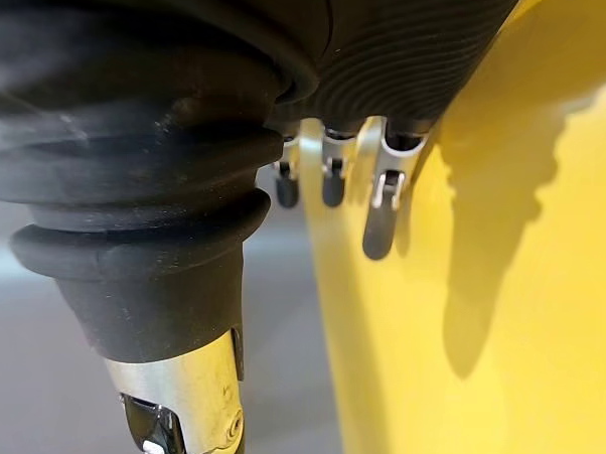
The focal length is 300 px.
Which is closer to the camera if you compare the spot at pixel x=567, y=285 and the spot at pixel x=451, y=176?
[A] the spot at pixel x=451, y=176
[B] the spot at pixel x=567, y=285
B

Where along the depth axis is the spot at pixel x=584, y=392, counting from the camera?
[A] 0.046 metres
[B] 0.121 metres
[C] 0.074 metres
B

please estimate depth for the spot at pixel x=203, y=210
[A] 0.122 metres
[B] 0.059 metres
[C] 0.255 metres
B

